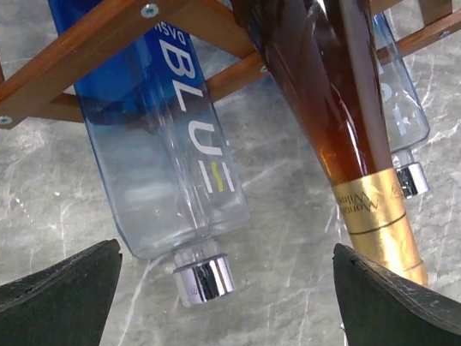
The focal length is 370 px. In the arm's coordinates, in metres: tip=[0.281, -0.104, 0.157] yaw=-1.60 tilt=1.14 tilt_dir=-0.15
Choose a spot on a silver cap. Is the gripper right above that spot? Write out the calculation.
Silver cap: at (205, 283)
Where the gripper would land: (199, 263)
Error right in the image ≈ 0.004 m
Error up in the image ≈ -0.010 m
Image right, in the arm's axes = (cos(yaw), sin(yaw)) = (cos(-1.60), sin(-1.60)) = (-0.029, -1.000)
Image up, in the arm's axes = (-sin(yaw), cos(yaw)) = (1.000, -0.029)
Move = error right · image right + error up · image up = 0.004 · (-0.029, -1.000) + (-0.010) · (1.000, -0.029) = (-0.010, -0.004) m
Target = tip + move = (0.281, -0.104) + (-0.010, -0.004) = (0.271, -0.108) m
Distance to move = √((-0.010)² + (-0.004)²) = 0.011 m
Lined up (within 0.02 m)? 0.011 < 0.02, so yes
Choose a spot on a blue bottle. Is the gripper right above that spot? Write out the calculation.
Blue bottle: at (162, 150)
Where the gripper would land: (199, 263)
Error right in the image ≈ -0.026 m
Error up in the image ≈ 0.055 m
Image right, in the arm's axes = (cos(yaw), sin(yaw)) = (cos(-1.60), sin(-1.60)) = (-0.029, -1.000)
Image up, in the arm's axes = (-sin(yaw), cos(yaw)) = (1.000, -0.029)
Move = error right · image right + error up · image up = -0.026 · (-0.029, -1.000) + 0.055 · (1.000, -0.029) = (0.056, 0.024) m
Target = tip + move = (0.281, -0.104) + (0.056, 0.024) = (0.337, -0.080) m
Distance to move = √(0.056² + 0.024²) = 0.061 m
Lined up (within 0.02 m)? 0.061 ≥ 0.02, so no
